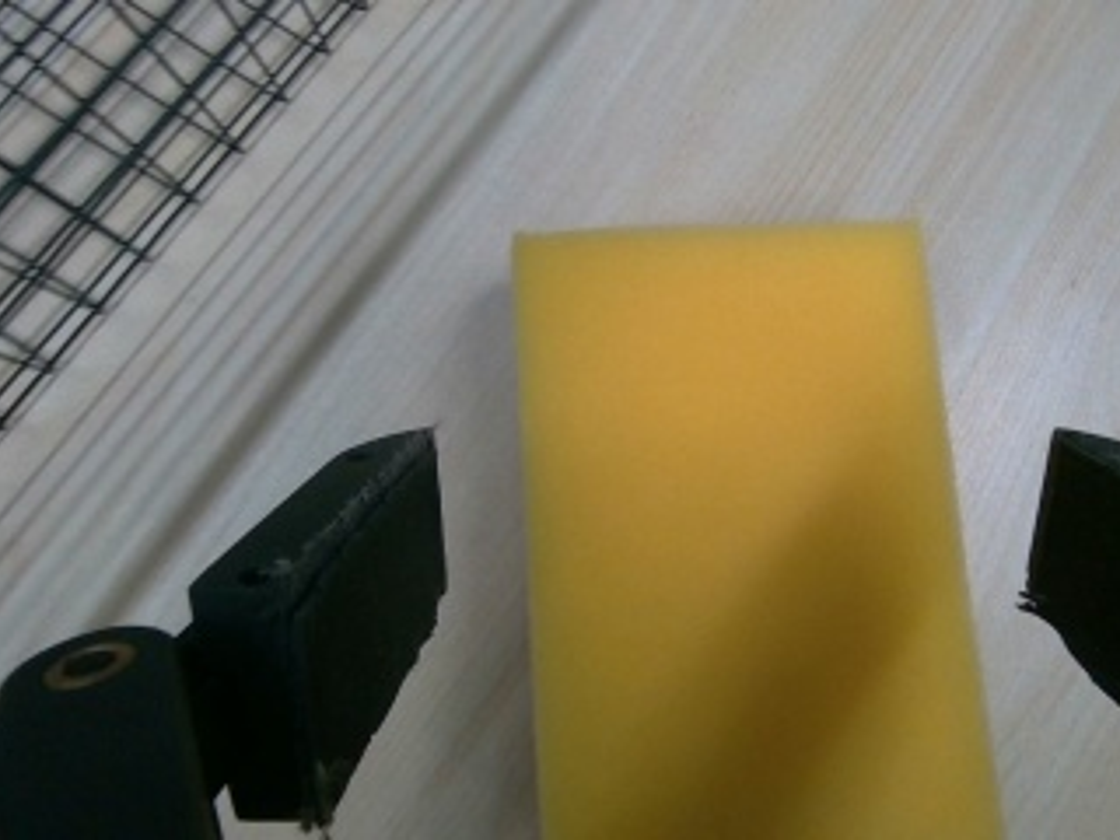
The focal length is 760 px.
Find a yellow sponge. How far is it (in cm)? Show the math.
Pixel: (757, 684)
Endpoints: (528, 547), (958, 527)
Apparent size = √((958 - 528)² + (547 - 527)²) = 430 px
True size ≈ 7.0 cm
Depth = focal length × true size / apparent size = 760 × 7.0 / 430 = 12.4 cm
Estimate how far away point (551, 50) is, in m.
0.16
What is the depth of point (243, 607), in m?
0.06
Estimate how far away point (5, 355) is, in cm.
14.0
